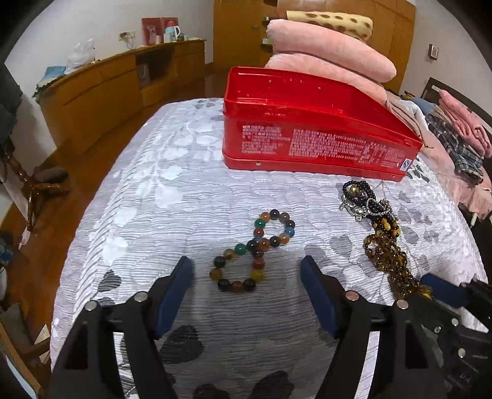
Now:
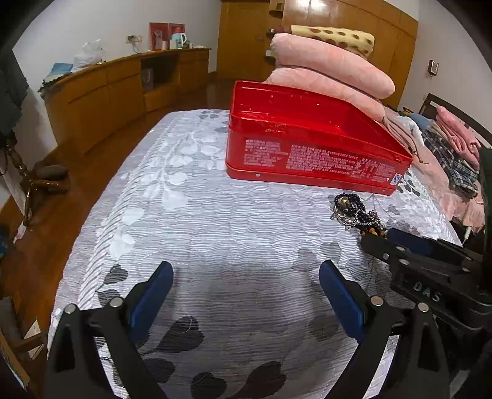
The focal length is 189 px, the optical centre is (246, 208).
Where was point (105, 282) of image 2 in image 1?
[99, 290]
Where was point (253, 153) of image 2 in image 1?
[252, 141]
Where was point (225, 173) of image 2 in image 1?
[223, 163]
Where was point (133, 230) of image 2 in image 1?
[125, 232]
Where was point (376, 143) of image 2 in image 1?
[382, 127]
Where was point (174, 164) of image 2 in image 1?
[168, 158]
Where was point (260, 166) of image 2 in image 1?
[260, 154]
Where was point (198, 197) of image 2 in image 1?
[194, 191]
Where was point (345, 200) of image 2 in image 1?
[354, 188]
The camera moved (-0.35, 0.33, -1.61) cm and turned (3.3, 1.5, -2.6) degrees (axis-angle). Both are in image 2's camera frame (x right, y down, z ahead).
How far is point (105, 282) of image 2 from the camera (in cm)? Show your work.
Same point in image 1: (99, 290)
Lens distortion: too large to triangulate
Depth by eye ≈ 10.6 cm
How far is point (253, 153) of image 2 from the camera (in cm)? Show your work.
Same point in image 1: (252, 141)
Lens distortion: small
Without the rotation = (252, 141) rotated by (-3.3, -1.5, 2.6) degrees = (250, 153)
Shift in x = 250 - 253 = -3 px, too small to triangulate
Depth by eye ≈ 17.7 cm
